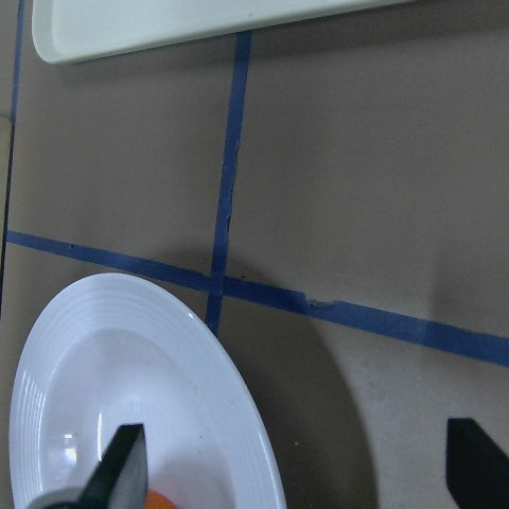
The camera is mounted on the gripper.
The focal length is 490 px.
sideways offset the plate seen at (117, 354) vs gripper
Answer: Left 9 centimetres.
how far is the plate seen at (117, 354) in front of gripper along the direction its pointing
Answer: 11 centimetres.
